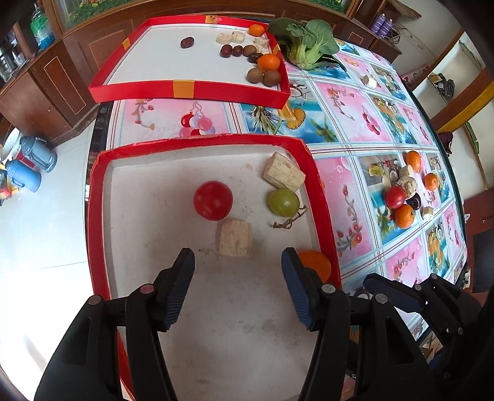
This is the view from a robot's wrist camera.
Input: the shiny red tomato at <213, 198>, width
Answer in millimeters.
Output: about 31 mm
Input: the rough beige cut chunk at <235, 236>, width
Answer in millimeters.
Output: about 26 mm
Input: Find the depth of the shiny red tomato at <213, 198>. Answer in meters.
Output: about 0.144 m
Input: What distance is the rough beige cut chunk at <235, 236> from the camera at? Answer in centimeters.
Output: about 14.7 cm
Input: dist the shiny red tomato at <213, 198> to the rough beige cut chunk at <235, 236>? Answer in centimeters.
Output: about 3.4 cm
